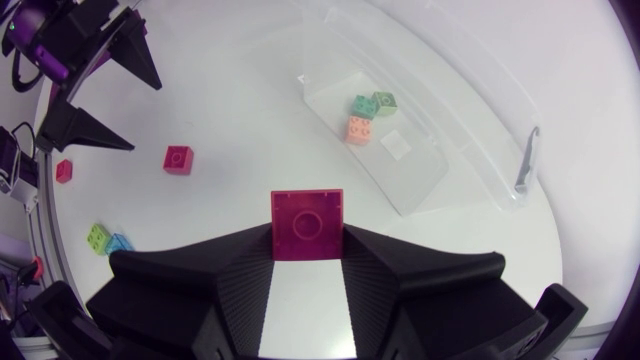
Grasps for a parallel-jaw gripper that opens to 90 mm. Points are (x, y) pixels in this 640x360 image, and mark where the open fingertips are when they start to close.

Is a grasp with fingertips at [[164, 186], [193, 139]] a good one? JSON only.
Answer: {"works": true}

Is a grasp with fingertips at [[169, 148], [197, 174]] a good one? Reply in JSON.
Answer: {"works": true}

